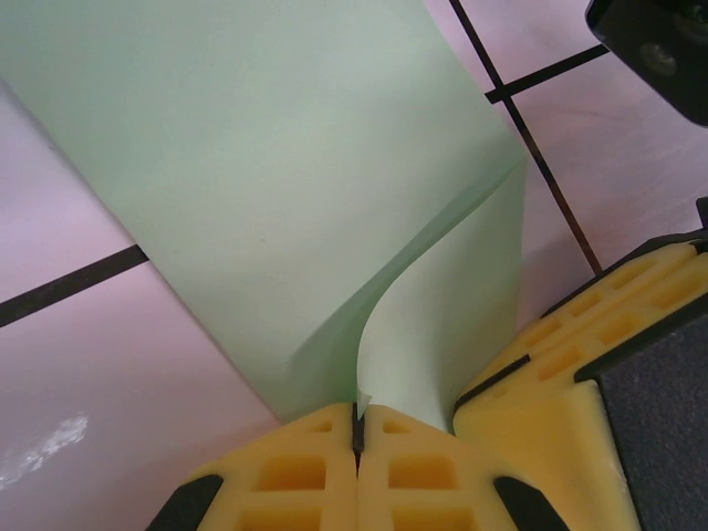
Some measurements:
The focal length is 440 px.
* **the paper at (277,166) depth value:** 4in.
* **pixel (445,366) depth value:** 4in.
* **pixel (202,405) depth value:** 3in.
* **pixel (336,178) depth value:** 4in.
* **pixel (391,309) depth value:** 4in.
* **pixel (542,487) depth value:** 3in.
